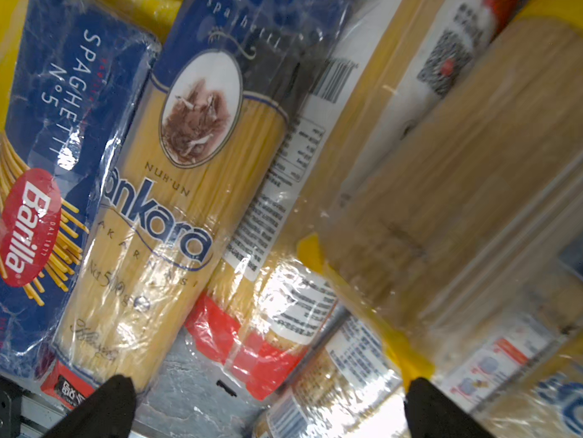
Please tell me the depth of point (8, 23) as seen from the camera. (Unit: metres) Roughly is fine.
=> 0.19 m
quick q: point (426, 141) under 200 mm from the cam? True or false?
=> true
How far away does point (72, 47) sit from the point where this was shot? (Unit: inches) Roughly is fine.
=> 6 in
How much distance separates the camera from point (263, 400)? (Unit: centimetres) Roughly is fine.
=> 21 cm
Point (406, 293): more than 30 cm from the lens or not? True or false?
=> false
